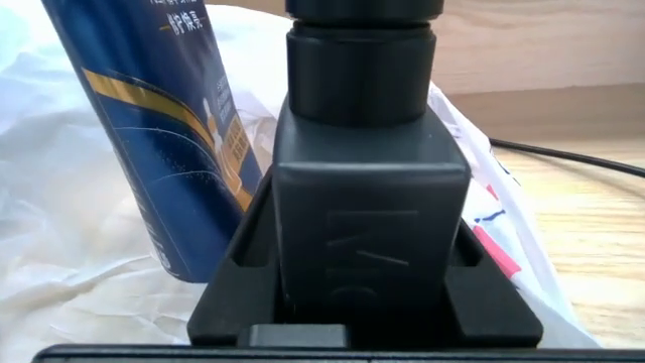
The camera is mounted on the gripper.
Q1. Check which of the surface at [493, 20] and the surface at [429, 286] is farther from the camera.
A1. The surface at [493, 20]

Q2. How far does the surface at [143, 320] lie from the point of view of this shot in mm? Roughly is fine.
A2. Approximately 162 millimetres

Q3. In this picture, how far from the camera is the surface at [171, 92] in mm? Roughly is fine.
A3. Approximately 102 millimetres

Q4. which one is more distant the surface at [448, 297] or the surface at [31, 45]
A4. The surface at [31, 45]

Q5. Does the surface at [481, 85] fall at a range of less than 800 millimetres from the camera?
A5. Yes

